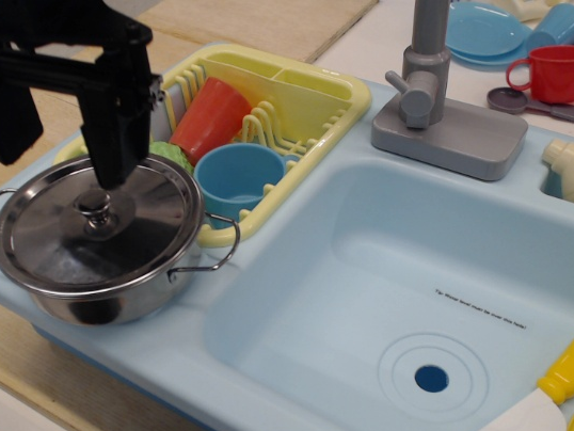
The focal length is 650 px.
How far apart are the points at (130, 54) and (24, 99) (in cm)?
8.1
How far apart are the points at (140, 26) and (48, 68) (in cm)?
4.4
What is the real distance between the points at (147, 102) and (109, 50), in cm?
2.4
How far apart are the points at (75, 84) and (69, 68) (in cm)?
0.7
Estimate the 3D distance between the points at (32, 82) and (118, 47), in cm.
5.1
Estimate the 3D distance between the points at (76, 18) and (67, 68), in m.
0.020
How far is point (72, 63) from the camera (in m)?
0.248
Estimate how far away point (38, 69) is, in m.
0.246
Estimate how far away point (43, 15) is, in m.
0.226
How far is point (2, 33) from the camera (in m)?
0.228
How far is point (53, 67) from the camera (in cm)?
24.6
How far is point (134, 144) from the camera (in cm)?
27.2
